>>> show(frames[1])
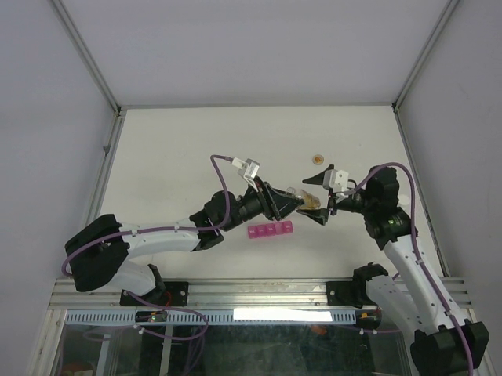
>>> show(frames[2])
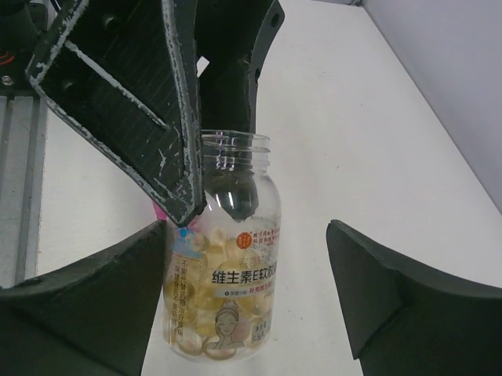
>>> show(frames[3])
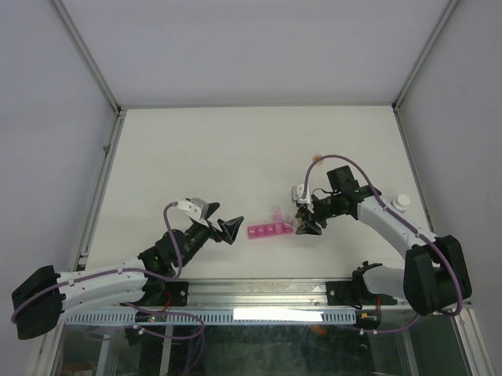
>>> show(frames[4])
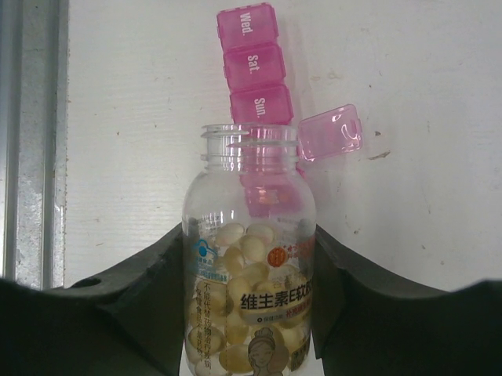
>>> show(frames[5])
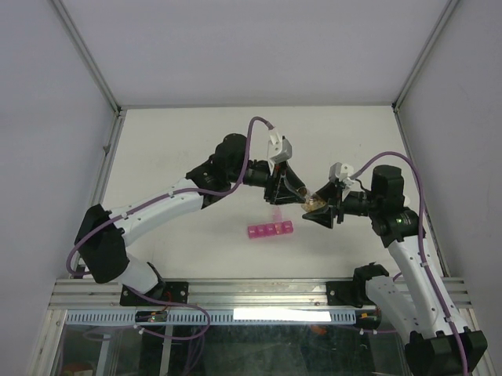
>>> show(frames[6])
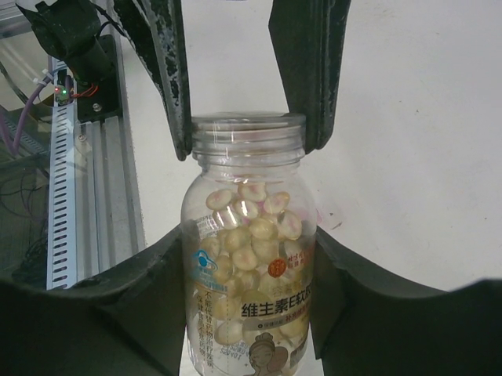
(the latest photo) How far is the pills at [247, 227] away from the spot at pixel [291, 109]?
55 millimetres
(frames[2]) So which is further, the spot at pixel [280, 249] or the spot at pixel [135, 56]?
The spot at pixel [280, 249]
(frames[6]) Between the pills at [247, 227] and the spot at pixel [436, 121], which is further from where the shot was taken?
The spot at pixel [436, 121]
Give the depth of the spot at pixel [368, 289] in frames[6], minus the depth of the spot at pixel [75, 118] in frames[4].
-161 millimetres
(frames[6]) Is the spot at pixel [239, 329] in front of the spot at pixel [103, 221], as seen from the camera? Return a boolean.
True
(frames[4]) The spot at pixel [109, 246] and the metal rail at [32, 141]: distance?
104 millimetres
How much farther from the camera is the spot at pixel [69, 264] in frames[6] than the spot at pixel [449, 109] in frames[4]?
164 millimetres
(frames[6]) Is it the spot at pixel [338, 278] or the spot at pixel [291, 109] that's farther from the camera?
The spot at pixel [291, 109]
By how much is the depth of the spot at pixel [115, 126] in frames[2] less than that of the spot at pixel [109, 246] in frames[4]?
101 millimetres
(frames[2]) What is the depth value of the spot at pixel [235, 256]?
112 millimetres
